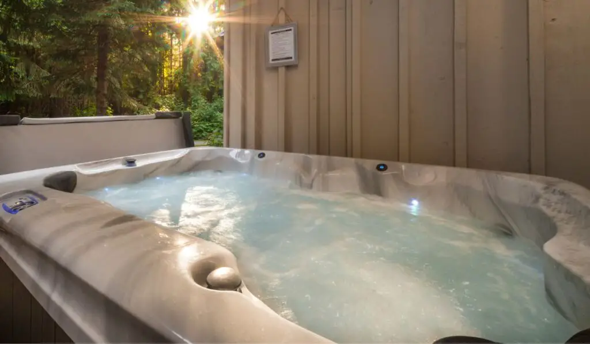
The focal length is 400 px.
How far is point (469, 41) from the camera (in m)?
2.204
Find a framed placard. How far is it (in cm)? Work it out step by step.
Position in the image: (281, 45)
Endpoints: (279, 66), (284, 24)
Span in pixels = √((284 − 279)² + (66 − 24)²) = 42 px
Real span ≈ 30.4 cm
Depth = focal length × real span ÷ span in pixels = 400 × 30.4 ÷ 42 = 289.5 cm
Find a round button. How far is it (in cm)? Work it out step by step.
Position in the image: (224, 279)
Endpoints: (207, 279), (241, 279)
Span in pixels = 241 − 207 = 34 px
Real span ≈ 8.8 cm
Depth = focal length × real span ÷ span in pixels = 400 × 8.8 ÷ 34 = 103.5 cm
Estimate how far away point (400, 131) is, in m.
2.444
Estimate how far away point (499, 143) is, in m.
2.185
